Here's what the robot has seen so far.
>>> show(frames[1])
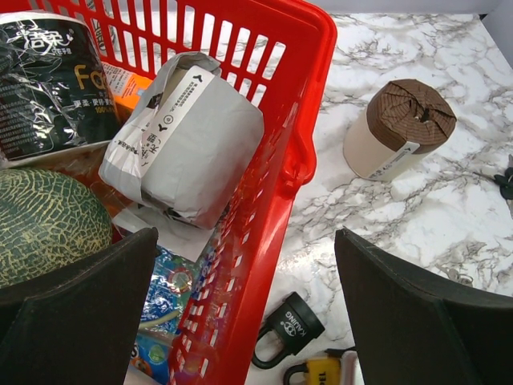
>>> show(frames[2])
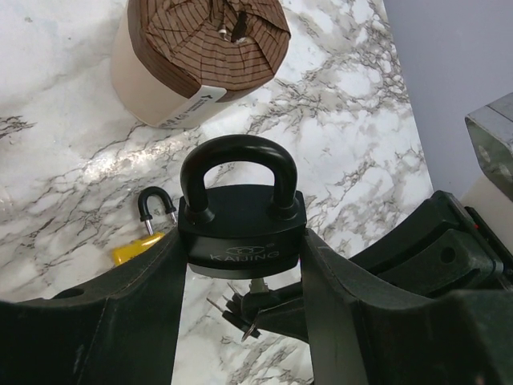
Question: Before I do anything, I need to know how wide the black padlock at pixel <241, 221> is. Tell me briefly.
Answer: Roughly 5.4 centimetres.

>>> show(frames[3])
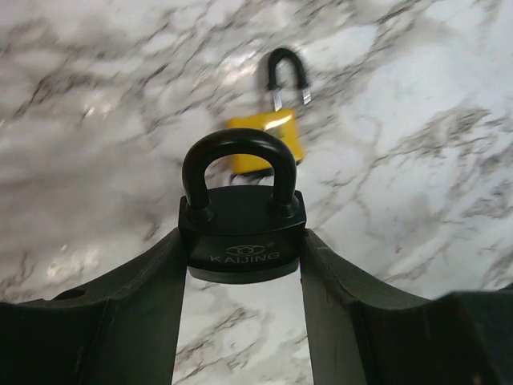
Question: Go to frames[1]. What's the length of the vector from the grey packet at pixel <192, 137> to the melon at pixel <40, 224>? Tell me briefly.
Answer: Roughly 12.5 centimetres.

